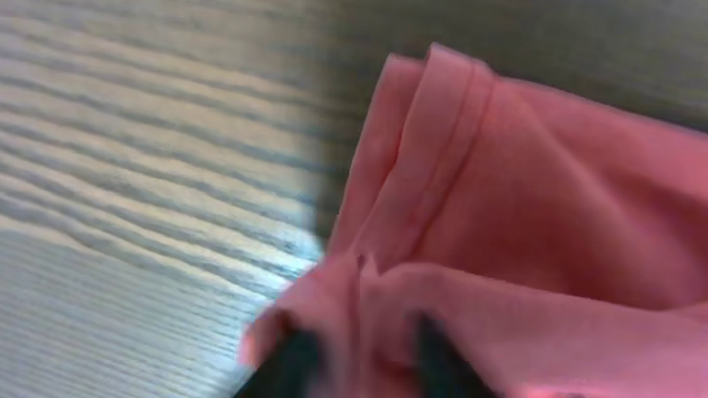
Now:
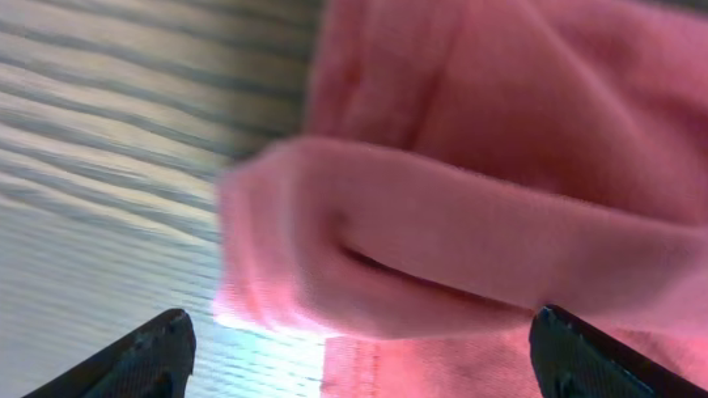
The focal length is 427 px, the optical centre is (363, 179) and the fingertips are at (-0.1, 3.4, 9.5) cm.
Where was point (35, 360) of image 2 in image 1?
[90, 390]
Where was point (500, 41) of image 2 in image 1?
[511, 146]
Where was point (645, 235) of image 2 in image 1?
[638, 321]
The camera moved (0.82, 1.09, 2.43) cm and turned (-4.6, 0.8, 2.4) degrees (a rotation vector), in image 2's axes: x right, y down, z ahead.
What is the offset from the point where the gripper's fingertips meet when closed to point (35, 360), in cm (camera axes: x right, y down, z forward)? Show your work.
In image 1: (90, 390)
Lens distortion: small
With the camera's turn undone = (90, 390) rotated by (4.6, -0.8, -2.4) degrees = (100, 361)
Parallax in x = 100 - 35 = 65 px
Pixels from centre = 100 - 363 = -263 px
Depth = (focal length * move right - pixels from centre * move ahead) / parallax = (427 * 0.82 - (-263) * 2.43) / 65 = (350.14 - (-639.09)) / 65 = 989.23 / 65 = 15.2 cm
Right of the camera ≈ -11.8 cm
Down from the camera ≈ 6.6 cm
From the fingertips = (right, down, depth) - fingertips = (-11.8, 6.6, 15.2) - (-0.1, 3.4, 9.5) = (-11.7, 3.2, 5.7) cm
Between the fingers? no
